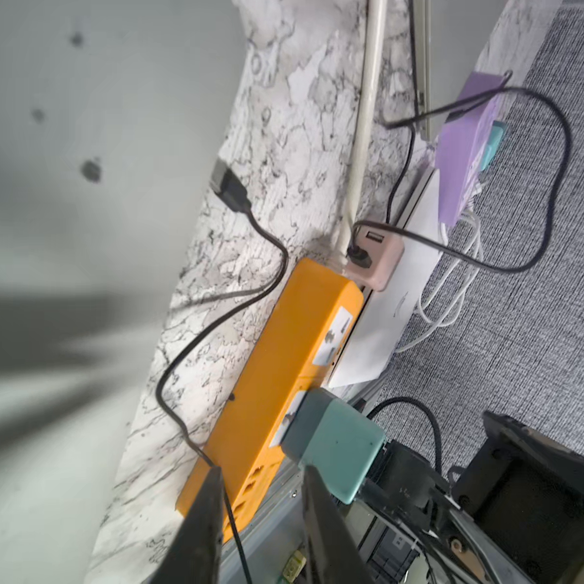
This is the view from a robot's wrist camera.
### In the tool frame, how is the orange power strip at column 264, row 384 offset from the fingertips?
Right by 0.5 cm, down by 2.9 cm, forward by 7.3 cm.

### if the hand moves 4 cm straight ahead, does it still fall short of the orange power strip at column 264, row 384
Yes.

